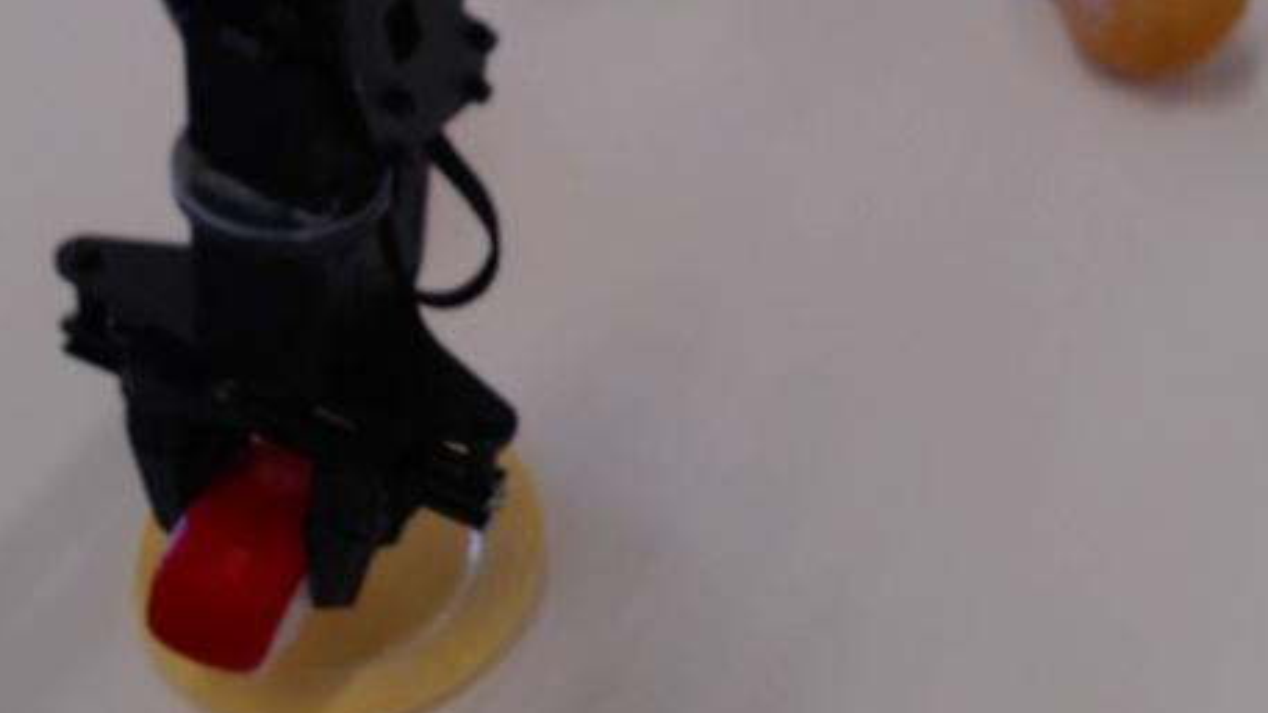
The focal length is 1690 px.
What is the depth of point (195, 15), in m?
0.284
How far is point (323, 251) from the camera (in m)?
0.303
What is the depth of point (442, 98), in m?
0.305
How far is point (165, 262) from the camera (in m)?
0.351
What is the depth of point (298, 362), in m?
0.328
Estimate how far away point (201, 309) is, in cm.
32.9
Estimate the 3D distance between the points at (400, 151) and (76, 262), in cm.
9.0
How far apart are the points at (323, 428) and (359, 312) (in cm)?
2.9
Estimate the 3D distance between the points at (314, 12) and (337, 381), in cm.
8.0
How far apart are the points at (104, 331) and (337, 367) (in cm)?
5.8
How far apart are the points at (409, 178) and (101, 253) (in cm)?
6.9
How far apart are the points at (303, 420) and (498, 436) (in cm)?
4.6
